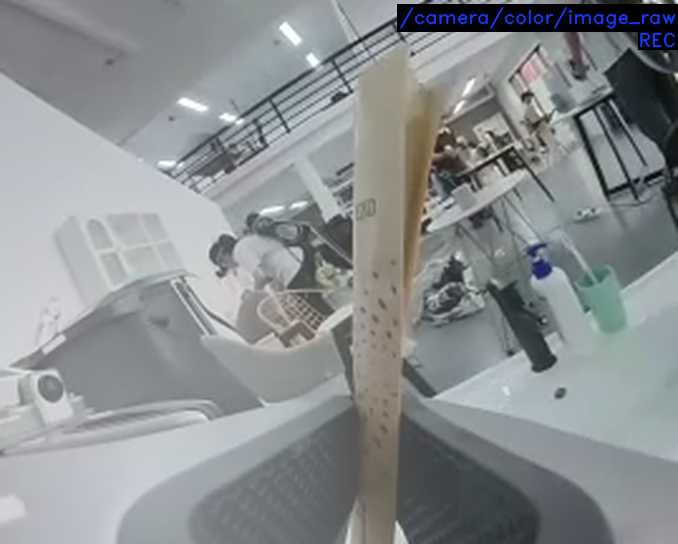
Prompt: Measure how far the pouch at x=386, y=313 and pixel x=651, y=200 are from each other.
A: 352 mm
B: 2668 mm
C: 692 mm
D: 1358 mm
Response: B

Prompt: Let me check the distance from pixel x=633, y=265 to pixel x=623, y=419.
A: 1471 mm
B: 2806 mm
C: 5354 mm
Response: A

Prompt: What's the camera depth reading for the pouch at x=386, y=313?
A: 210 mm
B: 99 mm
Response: B

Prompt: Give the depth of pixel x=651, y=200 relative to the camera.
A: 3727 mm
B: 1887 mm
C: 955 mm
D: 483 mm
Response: B

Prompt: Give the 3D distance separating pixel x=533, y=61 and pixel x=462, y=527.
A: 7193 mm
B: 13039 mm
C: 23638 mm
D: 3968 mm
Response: A

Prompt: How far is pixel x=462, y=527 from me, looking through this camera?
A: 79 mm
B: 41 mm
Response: A

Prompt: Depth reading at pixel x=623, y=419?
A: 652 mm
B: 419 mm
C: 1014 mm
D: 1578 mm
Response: B

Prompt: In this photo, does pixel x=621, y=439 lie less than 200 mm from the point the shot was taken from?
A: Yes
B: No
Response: B

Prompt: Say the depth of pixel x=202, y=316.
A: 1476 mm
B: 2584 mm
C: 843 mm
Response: A

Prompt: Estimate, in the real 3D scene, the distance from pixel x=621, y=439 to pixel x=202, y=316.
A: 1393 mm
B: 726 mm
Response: A

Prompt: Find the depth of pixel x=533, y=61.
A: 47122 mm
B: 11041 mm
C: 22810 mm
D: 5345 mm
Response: D

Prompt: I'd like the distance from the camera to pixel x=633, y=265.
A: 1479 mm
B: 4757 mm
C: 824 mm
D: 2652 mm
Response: A

